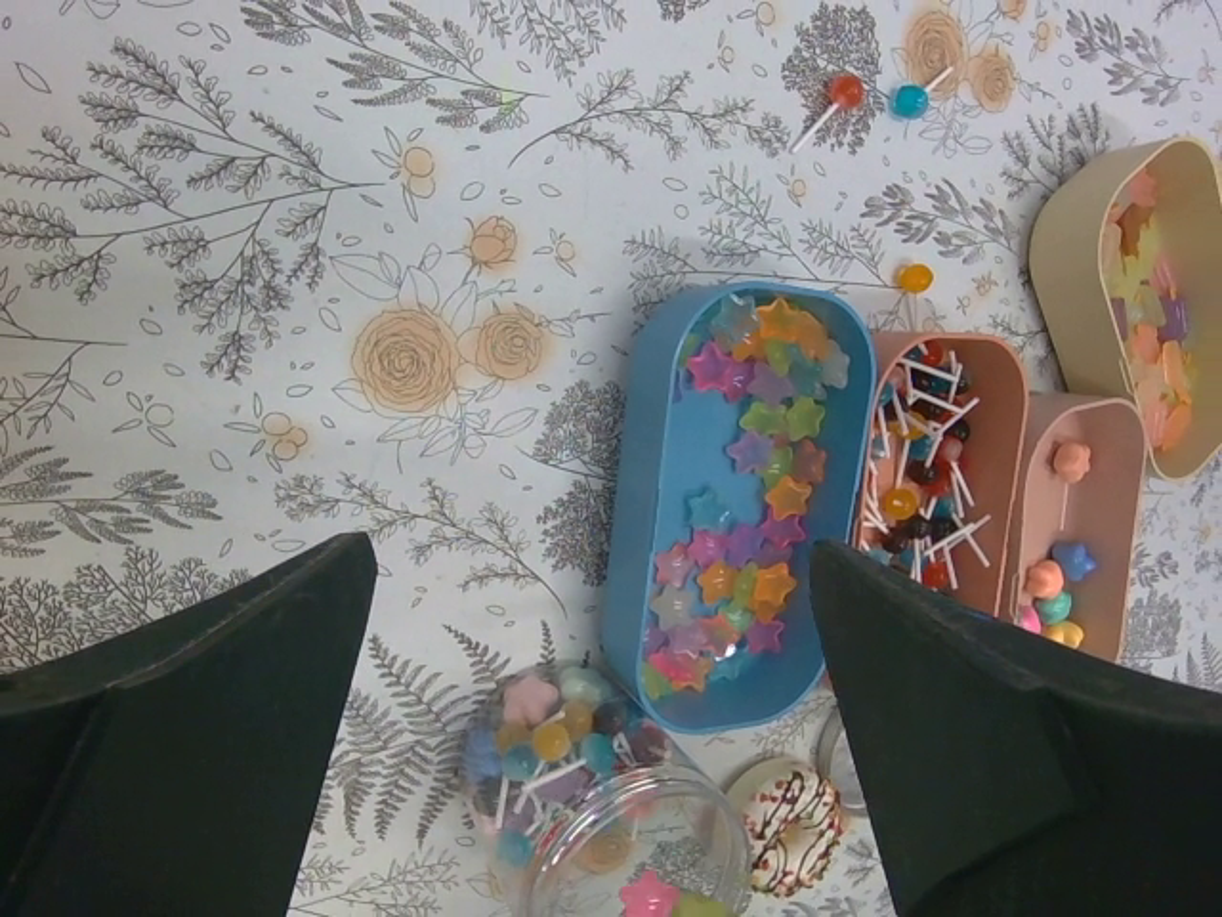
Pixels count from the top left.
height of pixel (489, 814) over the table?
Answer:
35 millimeters
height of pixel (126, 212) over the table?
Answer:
0 millimeters
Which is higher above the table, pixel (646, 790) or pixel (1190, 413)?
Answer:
pixel (646, 790)
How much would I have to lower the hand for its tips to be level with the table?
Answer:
157 millimeters
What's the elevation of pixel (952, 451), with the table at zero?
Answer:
22 millimeters
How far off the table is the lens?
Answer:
288 millimeters
